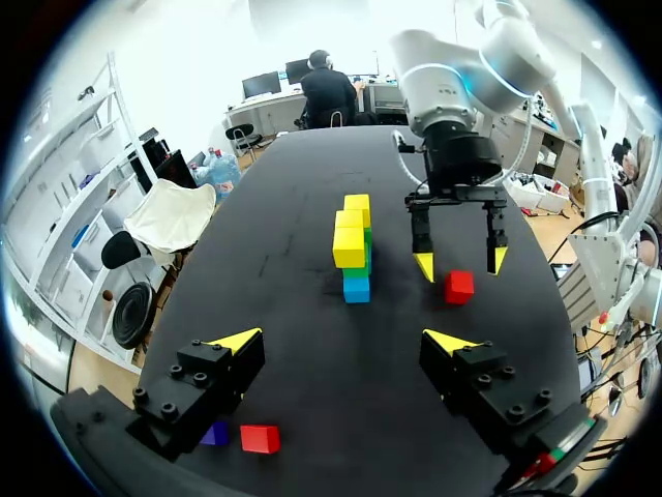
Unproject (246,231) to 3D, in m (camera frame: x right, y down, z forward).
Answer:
(-0.179, -0.042, 0.384)

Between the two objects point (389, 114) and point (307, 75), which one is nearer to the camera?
point (307, 75)

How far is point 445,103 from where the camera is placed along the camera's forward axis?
0.189 metres

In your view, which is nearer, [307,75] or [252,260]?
[252,260]

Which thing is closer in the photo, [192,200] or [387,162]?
[387,162]

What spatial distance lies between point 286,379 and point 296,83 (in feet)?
10.457

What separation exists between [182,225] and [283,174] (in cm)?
100.1

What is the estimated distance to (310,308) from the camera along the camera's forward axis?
273 mm

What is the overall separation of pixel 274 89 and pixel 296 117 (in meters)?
0.571

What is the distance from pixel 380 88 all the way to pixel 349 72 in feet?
1.457

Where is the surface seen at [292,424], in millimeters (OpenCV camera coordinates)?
(-53, 185, 178)

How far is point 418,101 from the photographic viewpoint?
0.210m

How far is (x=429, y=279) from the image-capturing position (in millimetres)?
241

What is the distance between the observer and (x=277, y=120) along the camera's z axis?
9.128 ft

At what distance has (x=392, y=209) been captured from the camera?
0.379 m

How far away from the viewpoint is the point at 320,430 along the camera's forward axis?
6.82 inches

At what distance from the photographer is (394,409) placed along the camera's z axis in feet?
0.594

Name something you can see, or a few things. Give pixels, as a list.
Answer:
- purple cube (215, 434)
